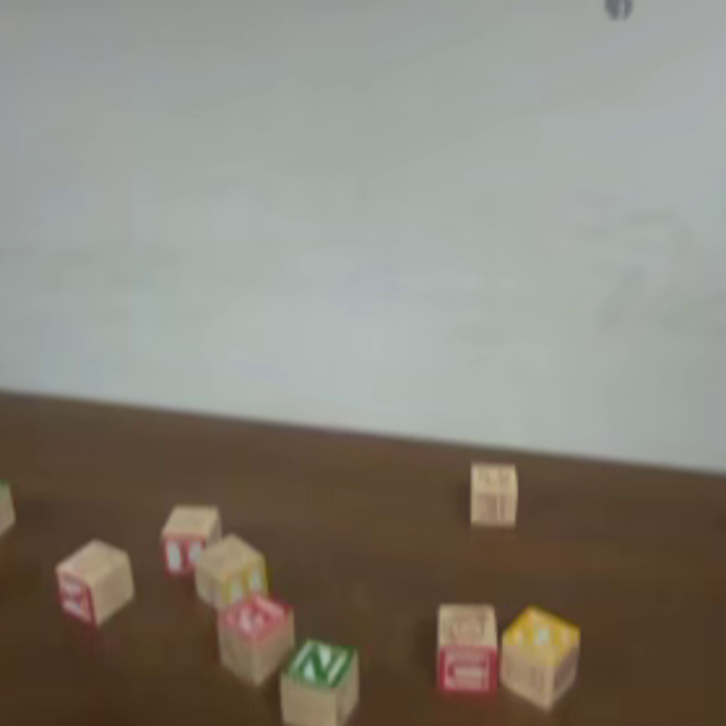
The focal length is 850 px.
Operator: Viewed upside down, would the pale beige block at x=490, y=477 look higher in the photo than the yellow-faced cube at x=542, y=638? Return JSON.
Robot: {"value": "no"}
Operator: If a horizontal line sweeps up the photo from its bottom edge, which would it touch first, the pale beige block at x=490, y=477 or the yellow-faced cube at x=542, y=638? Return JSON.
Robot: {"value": "the yellow-faced cube"}
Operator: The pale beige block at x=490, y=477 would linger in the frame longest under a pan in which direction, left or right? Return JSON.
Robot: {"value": "right"}
